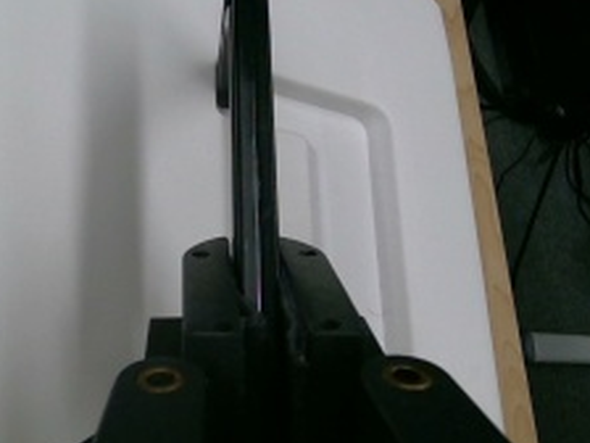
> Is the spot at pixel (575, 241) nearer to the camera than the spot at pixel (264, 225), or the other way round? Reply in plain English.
The spot at pixel (264, 225) is closer to the camera.
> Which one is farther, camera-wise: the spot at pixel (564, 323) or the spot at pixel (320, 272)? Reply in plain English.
The spot at pixel (564, 323) is further away.
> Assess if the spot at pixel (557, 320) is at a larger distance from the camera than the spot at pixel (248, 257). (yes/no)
yes
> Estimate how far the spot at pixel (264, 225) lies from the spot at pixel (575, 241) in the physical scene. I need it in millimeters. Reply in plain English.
1721 mm or so.
